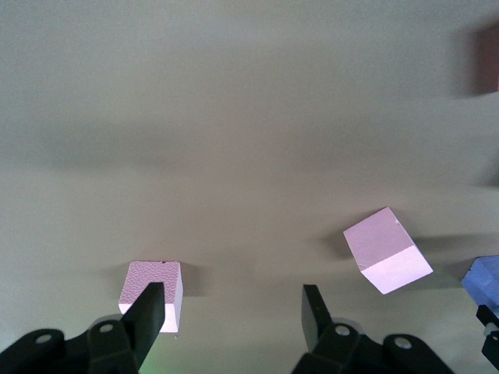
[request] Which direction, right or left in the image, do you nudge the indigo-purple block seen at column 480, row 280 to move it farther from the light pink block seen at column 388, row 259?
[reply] Right.
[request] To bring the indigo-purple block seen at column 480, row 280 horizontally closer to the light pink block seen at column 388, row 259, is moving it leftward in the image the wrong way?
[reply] No.
